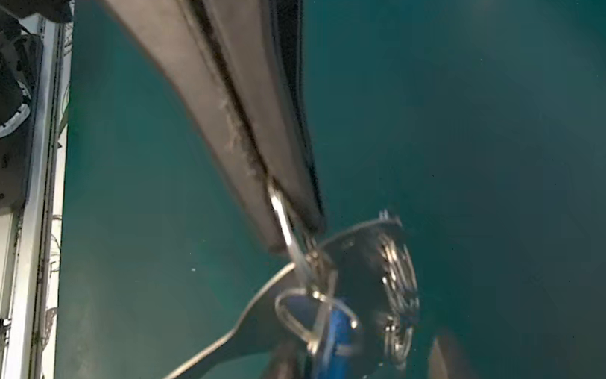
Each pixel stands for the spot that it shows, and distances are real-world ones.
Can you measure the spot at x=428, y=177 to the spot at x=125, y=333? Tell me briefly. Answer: That's roughly 27.5 cm.
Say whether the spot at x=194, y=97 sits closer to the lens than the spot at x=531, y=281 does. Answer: Yes.
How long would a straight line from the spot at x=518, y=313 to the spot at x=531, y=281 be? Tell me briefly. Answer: Estimated: 3.0 cm.
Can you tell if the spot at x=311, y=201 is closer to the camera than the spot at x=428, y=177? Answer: Yes.
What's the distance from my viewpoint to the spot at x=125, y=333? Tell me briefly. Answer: Roughly 40.9 cm.
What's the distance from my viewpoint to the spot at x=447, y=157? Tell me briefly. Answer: Its depth is about 48.6 cm.
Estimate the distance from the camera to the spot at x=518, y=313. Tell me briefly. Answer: The depth is 41.3 cm.
